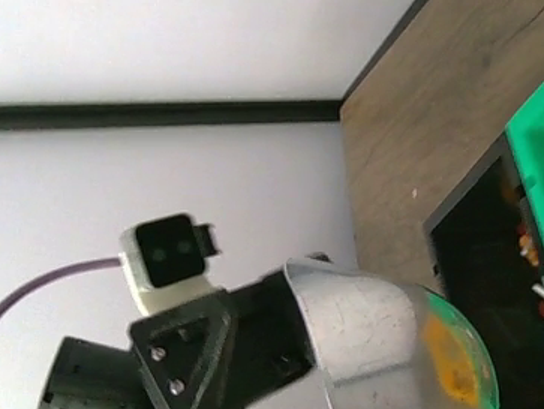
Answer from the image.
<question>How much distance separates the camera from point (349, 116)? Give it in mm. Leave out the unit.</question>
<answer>800</answer>
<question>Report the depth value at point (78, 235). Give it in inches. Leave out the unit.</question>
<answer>31.5</answer>
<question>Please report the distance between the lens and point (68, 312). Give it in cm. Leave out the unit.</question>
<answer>77.8</answer>
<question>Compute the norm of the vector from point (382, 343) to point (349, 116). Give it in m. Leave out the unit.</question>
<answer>0.705</answer>
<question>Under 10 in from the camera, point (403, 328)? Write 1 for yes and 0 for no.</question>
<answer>1</answer>
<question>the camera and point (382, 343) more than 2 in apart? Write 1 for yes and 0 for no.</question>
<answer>1</answer>
